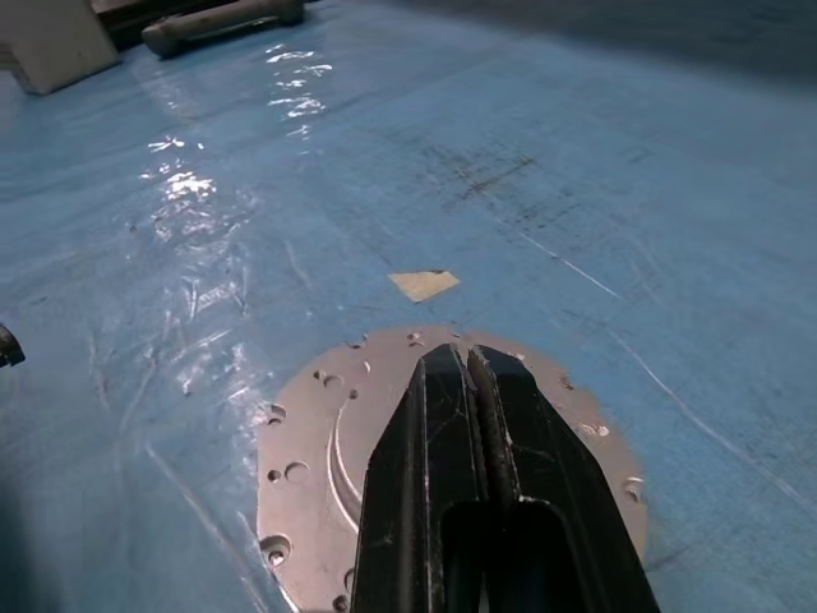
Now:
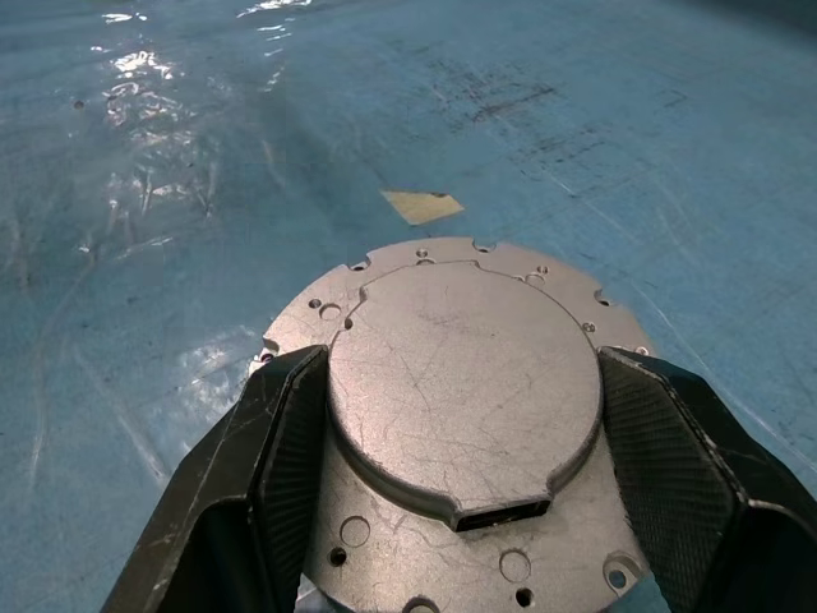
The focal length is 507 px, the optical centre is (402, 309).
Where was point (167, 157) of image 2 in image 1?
[207, 266]
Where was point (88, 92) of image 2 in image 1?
[140, 216]
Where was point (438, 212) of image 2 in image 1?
[438, 287]
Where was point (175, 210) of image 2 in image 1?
[217, 312]
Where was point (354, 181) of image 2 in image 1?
[364, 269]
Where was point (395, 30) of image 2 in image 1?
[391, 123]
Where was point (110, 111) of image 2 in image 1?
[158, 231]
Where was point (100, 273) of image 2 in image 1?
[161, 375]
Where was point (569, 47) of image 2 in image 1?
[546, 118]
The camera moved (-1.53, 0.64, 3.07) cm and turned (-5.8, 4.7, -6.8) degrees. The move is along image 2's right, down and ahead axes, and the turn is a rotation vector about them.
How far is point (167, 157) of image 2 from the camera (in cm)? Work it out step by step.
Same point in image 1: (207, 266)
Lens distortion: small
Corrected for the turn = (207, 266) rotated by (5.8, -4.7, 6.8) degrees = (164, 185)
Shift in y = 185 - 157 = 28 px
Pixels from centre = 185 - 309 = -124 px
Depth = (focal length * move down - pixels from centre * move ahead) / shift = (507 * 0.64 - (-124) * 3.07) / 28 = (324.48 - (-380.68)) / 28 = 705.16 / 28 = 25.2 cm
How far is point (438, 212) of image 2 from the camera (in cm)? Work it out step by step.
Same point in image 1: (438, 287)
Lens distortion: small
Corrected for the turn = (438, 287) rotated by (5.8, -4.7, 6.8) degrees = (402, 237)
Shift in x = 402 - 438 = -36 px
Pixels from centre = 402 - 402 = 0 px
Depth = (focal length * move right - pixels from centre * move ahead) / shift = (507 * (-1.53) - 0 * 3.07) / (-36) = (-775.71 - 0) / (-36) = -775.71 / (-36) = 21.5 cm
